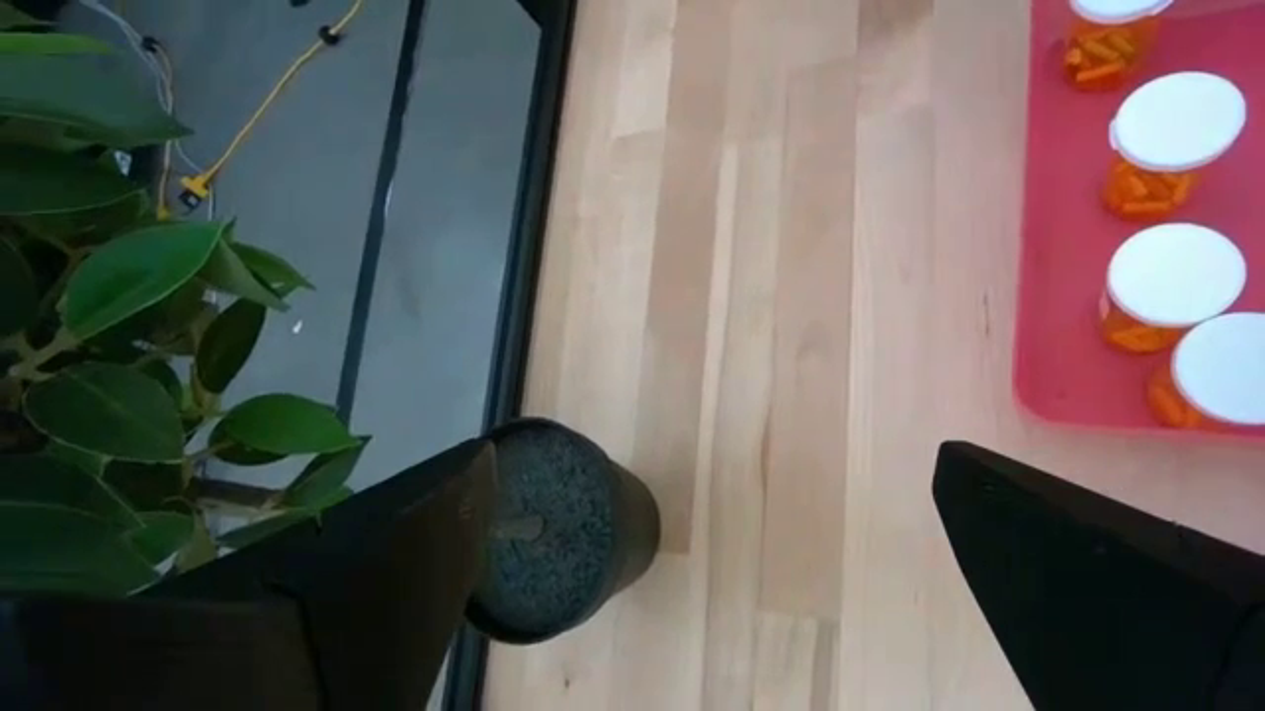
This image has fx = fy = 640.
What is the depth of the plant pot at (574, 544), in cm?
32.6
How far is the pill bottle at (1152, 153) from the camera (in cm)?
29.2
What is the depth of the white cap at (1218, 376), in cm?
26.1
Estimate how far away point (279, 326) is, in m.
2.033
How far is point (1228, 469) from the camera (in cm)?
29.7
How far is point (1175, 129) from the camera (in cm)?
28.1
